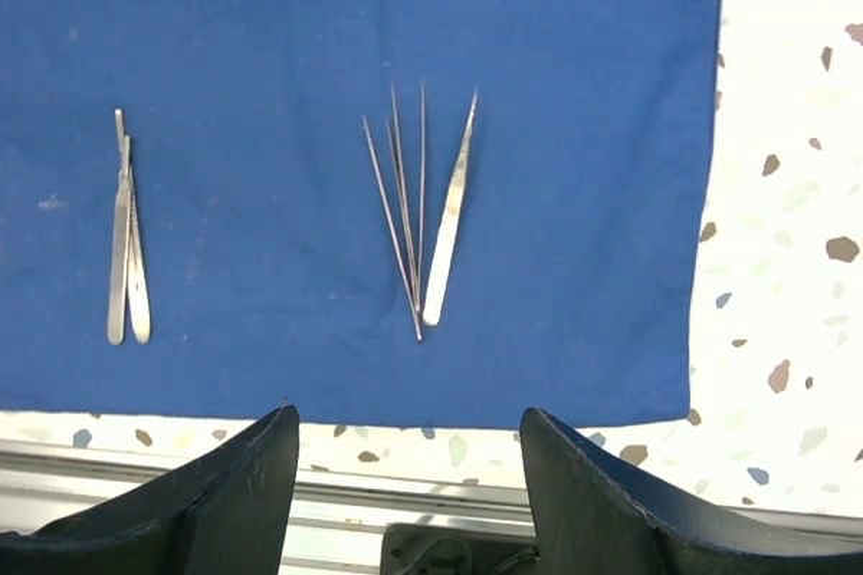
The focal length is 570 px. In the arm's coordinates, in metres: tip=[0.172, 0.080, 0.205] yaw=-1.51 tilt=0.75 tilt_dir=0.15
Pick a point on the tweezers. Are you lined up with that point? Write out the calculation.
Tweezers: pixel (125, 276)
Going straight down, the gripper lands at: (437, 341)
Offset right in the picture ≈ -0.191 m
Offset up in the picture ≈ 0.039 m
Picture right, in the arm's axes = (cos(yaw), sin(yaw)) = (cos(-1.51), sin(-1.51)) = (0.061, -0.998)
Picture up, in the arm's axes = (-sin(yaw), cos(yaw)) = (0.998, 0.061)
Move = offset right * picture right + offset up * picture up = -0.191 * (0.061, -0.998) + 0.039 * (0.998, 0.061) = (0.027, 0.193) m
Goal = tip + move = (0.172, 0.080) + (0.027, 0.193) = (0.199, 0.273) m
Length of the move = sqrt(0.027^2 + 0.193^2) = 0.195 m
Lined up (within 0.02 m)? 0.195 >= 0.02, so no
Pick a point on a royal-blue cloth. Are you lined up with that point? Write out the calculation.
Royal-blue cloth: pixel (245, 97)
Going straight down, the gripper lands at: (437, 341)
Offset right in the picture ≈ -0.110 m
Offset up in the picture ≈ 0.140 m
Picture right, in the arm's axes = (cos(yaw), sin(yaw)) = (cos(-1.51), sin(-1.51)) = (0.061, -0.998)
Picture up, in the arm's axes = (-sin(yaw), cos(yaw)) = (0.998, 0.061)
Move = offset right * picture right + offset up * picture up = -0.110 * (0.061, -0.998) + 0.140 * (0.998, 0.061) = (0.133, 0.118) m
Goal = tip + move = (0.172, 0.080) + (0.133, 0.118) = (0.305, 0.198) m
Length of the move = sqrt(0.133^2 + 0.118^2) = 0.178 m
Lined up (within 0.02 m)? 0.178 >= 0.02, so no
